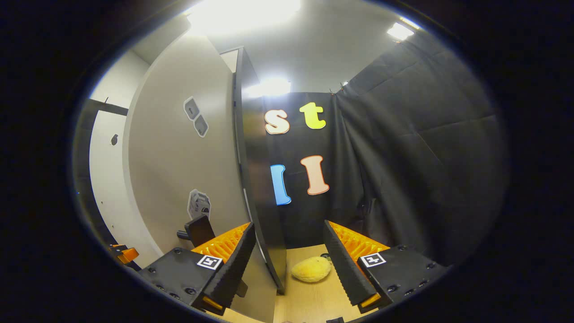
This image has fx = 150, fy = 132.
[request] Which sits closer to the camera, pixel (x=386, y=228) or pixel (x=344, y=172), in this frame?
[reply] Pixel (x=386, y=228).
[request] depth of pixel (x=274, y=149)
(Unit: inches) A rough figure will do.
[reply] ~36 inches.
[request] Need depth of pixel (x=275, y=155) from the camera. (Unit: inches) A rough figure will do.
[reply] ~35 inches.
